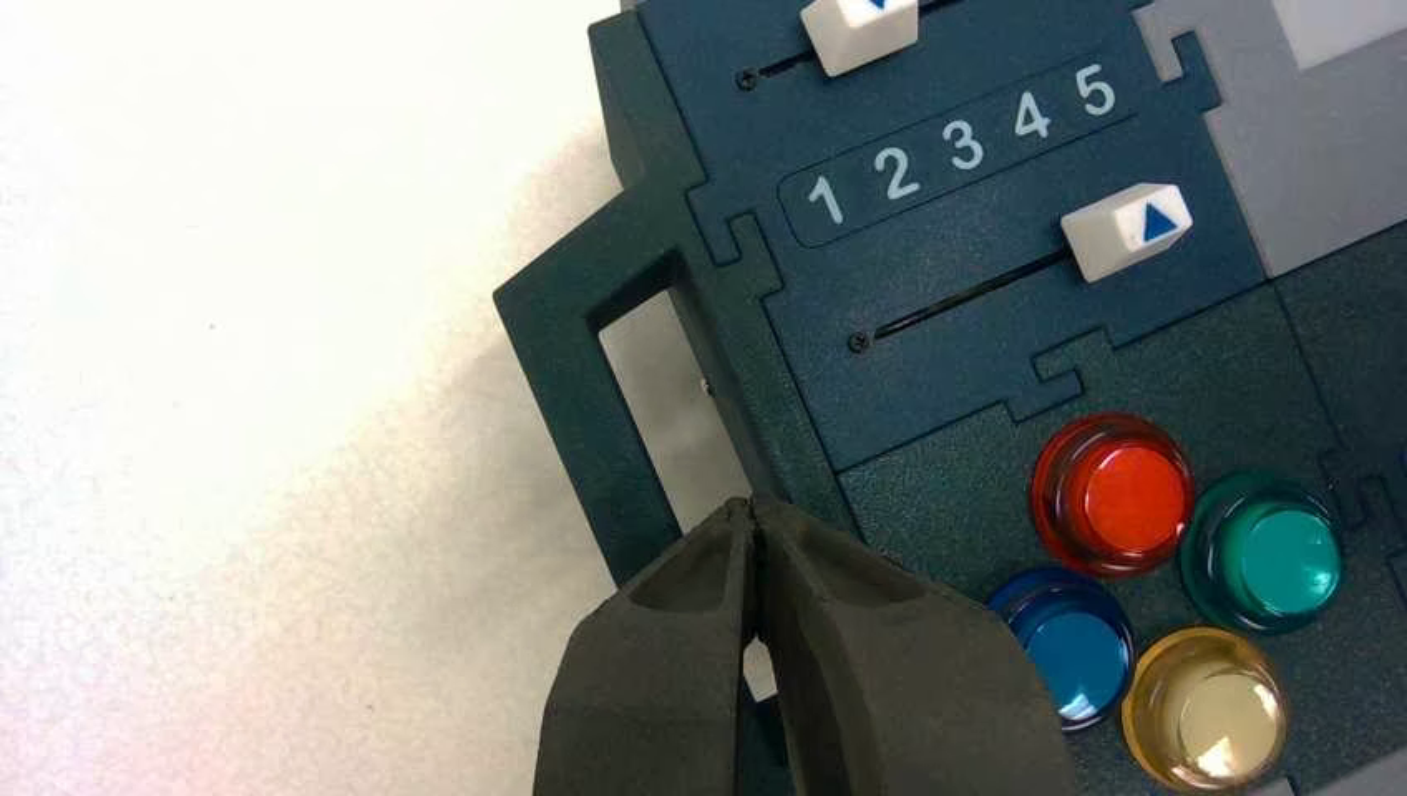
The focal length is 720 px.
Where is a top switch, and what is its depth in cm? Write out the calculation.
Position in the image: (881, 37)
Endpoints: (810, 38), (916, 38)
Span in pixels = 916 - 810 = 106 px
Actual span: about 2.0 cm
Distance from the camera = focal length * actual span / span in pixels = 720 * 2.0 / 106 = 13.6 cm
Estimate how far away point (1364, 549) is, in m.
0.146
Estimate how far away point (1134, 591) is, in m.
0.143
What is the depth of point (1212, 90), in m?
0.145
